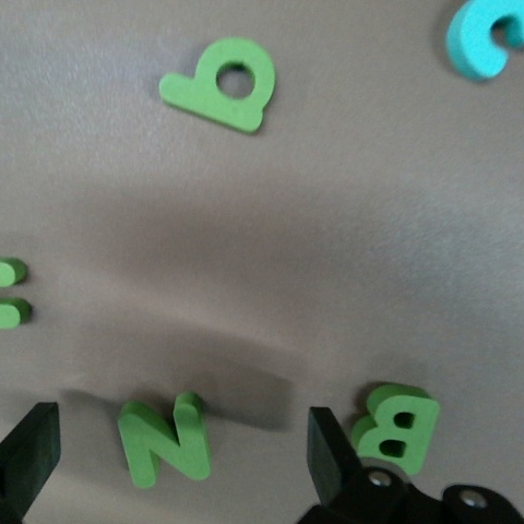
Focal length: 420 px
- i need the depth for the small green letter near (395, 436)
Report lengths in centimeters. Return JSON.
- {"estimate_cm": 15.0}
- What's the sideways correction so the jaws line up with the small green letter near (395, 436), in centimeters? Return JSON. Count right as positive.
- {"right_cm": 7.6}
